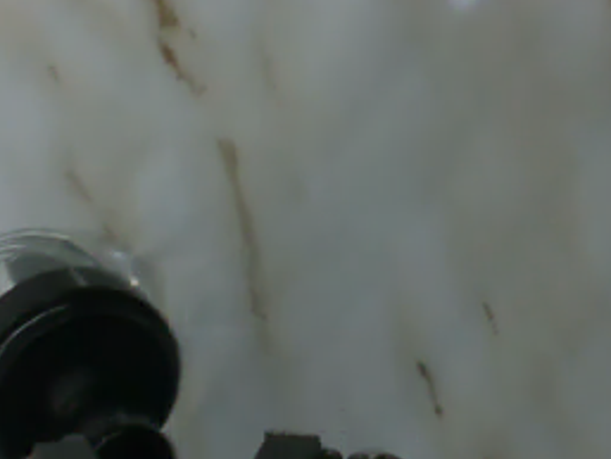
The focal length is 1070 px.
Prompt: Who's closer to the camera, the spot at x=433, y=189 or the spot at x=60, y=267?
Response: The spot at x=60, y=267

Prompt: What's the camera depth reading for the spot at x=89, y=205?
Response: ~42.1 centimetres

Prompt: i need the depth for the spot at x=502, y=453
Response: ~43.1 centimetres

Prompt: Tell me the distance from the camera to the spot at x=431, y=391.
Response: ~43.0 centimetres

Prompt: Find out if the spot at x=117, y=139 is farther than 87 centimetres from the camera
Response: No

